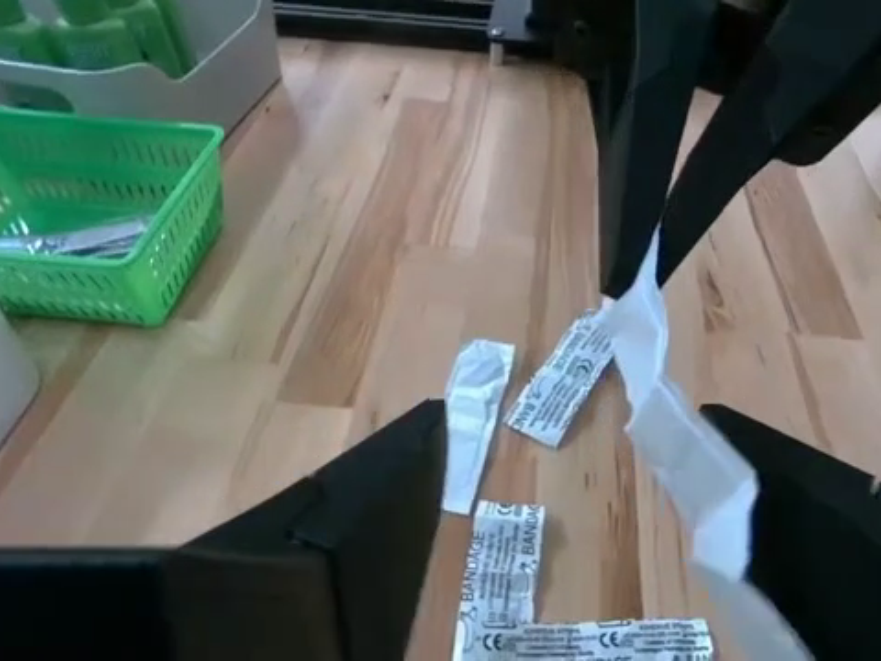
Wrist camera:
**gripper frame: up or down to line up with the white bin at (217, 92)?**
up

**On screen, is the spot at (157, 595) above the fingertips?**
no

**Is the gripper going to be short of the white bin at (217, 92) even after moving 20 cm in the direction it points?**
yes

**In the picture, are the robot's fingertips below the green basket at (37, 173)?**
yes

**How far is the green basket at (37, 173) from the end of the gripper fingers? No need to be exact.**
40 cm

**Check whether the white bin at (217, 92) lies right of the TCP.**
no

